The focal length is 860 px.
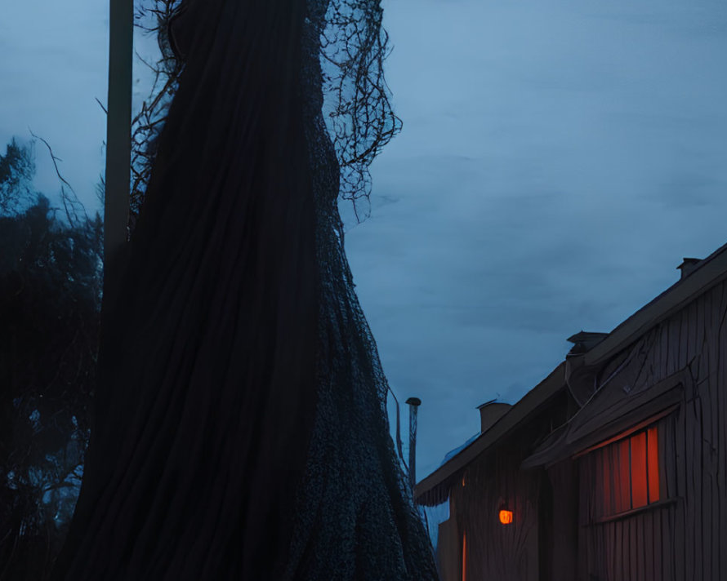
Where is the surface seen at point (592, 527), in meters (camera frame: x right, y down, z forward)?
(2.02, 2.10, 7.55)

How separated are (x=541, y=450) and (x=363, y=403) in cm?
671

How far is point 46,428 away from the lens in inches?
83.1

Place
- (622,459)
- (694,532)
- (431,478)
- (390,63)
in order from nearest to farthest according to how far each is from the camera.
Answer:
1. (390,63)
2. (694,532)
3. (622,459)
4. (431,478)

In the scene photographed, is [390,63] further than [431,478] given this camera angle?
No

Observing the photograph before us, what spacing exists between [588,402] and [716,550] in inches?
73.3

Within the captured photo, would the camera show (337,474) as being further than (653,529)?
No

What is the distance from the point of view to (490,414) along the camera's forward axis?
13069 millimetres

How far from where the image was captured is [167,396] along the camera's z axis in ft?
4.39

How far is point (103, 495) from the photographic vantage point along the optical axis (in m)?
1.30

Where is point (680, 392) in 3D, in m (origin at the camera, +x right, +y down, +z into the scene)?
(2.10, 0.67, 5.68)

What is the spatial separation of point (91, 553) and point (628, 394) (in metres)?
5.69

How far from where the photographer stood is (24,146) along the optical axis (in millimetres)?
3583

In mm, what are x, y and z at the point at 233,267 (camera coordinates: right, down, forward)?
(-216, -39, 1423)

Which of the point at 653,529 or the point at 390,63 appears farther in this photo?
the point at 653,529

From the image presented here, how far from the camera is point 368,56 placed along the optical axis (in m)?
1.81

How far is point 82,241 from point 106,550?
146cm

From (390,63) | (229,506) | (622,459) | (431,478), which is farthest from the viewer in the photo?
(431,478)

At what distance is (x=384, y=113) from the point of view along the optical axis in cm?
184

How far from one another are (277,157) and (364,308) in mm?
309

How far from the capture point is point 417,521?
4.50 feet

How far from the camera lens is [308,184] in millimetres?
1507

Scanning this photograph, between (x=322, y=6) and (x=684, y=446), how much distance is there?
481 centimetres
